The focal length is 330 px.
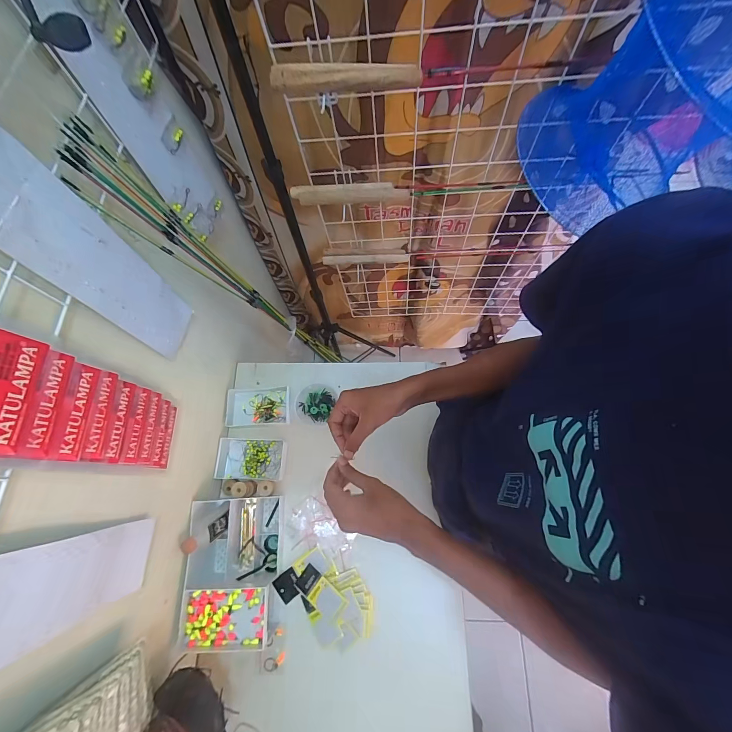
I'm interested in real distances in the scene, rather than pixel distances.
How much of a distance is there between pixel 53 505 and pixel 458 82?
676 millimetres

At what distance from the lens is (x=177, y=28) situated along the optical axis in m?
0.473

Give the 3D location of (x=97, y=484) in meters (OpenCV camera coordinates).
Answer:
(-0.323, 0.143, 0.393)

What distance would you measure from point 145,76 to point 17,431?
1.481ft

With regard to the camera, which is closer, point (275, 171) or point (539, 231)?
point (275, 171)

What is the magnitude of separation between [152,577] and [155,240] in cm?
49.2

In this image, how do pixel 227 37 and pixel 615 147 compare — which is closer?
pixel 227 37

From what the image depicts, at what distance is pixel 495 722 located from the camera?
3.803ft

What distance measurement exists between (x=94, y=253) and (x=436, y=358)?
1284 mm

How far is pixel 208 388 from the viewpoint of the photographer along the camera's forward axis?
0.662 metres

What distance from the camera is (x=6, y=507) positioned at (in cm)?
30.2

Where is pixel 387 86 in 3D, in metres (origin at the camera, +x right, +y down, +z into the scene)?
(0.026, -0.331, 0.387)

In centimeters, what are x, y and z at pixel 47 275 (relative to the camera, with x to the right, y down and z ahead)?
(-32.0, -9.1, 32.9)

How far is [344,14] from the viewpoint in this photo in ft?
1.461

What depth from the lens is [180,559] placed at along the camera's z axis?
21.93 inches

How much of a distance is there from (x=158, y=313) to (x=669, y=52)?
72.0cm

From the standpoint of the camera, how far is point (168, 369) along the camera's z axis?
0.535m

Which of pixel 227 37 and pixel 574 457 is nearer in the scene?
pixel 574 457

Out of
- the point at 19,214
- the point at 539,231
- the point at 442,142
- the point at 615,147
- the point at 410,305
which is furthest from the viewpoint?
the point at 410,305

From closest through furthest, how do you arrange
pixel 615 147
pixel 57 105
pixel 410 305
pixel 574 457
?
pixel 574 457 < pixel 57 105 < pixel 615 147 < pixel 410 305

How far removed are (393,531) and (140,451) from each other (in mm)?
350

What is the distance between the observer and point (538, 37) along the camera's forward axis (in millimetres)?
446

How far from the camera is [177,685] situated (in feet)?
1.586
